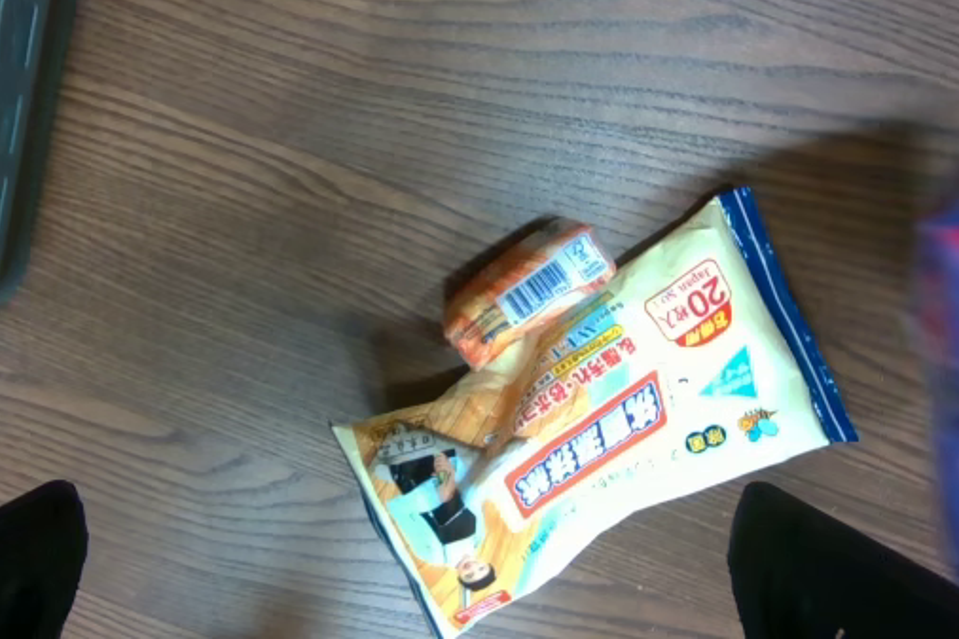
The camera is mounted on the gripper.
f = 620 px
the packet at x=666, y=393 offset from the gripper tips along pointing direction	16.6 cm
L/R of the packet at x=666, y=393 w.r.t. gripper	right
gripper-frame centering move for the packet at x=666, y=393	right 12.5 cm, down 9.2 cm
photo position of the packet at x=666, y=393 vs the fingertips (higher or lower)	higher
